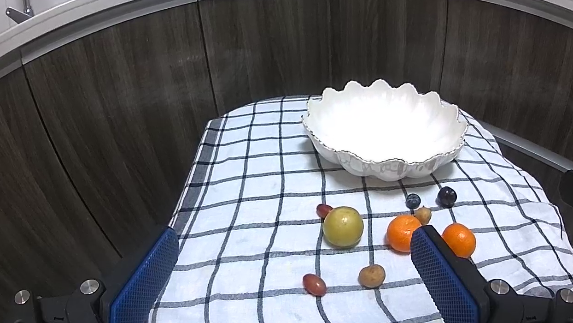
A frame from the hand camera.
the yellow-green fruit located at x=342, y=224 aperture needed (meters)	0.05
